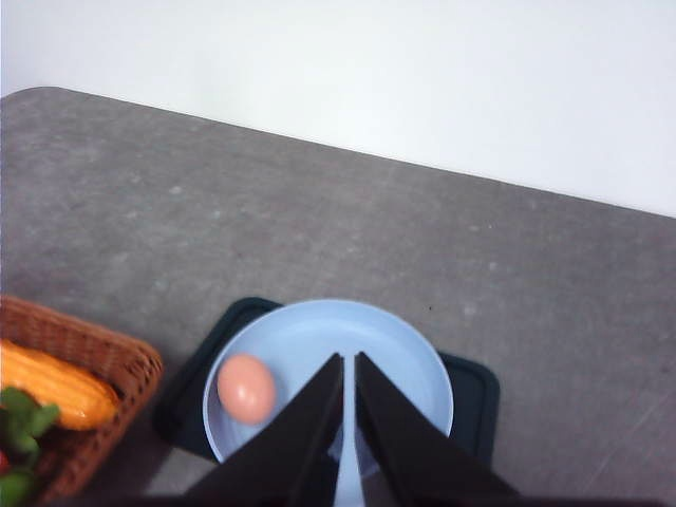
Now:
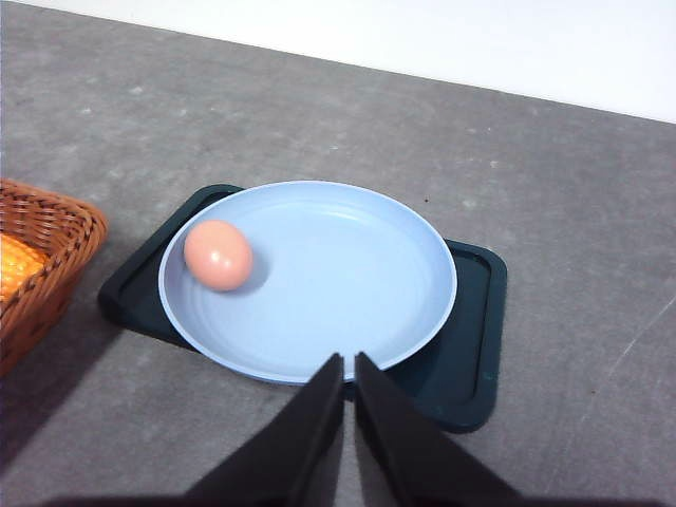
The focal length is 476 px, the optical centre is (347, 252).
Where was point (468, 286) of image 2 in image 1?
[464, 405]
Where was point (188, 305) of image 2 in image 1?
[227, 434]
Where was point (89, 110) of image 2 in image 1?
[135, 214]
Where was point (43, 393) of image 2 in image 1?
out of view
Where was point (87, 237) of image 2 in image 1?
[147, 380]
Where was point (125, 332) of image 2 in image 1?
[174, 450]
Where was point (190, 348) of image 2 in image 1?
hidden
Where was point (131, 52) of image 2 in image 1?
[169, 146]
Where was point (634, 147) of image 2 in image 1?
[624, 244]
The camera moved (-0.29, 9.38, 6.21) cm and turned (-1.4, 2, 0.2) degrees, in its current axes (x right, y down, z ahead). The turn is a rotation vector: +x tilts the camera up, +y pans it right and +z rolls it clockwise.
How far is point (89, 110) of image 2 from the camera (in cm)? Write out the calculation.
Same point in image 1: (135, 214)
Lens distortion: small
Corrected for the turn = (135, 214) rotated by (1.4, -2, -0.2) degrees = (114, 202)
Parallax in y = 202 − 110 = 92 px
Pixels from centre = 202 − 252 = -50 px
Depth = (focal length × move down − pixels from centre × move ahead) / parallax = (476 × 9.38 − (-50) × 6.21) / 92 = (4464.88 − (-310.5)) / 92 = 4775.38 / 92 = 51.9 cm
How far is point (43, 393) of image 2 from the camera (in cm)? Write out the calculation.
Same point in image 1: out of view, so can't triangulate
Depth by eye ≈ 27.3 cm
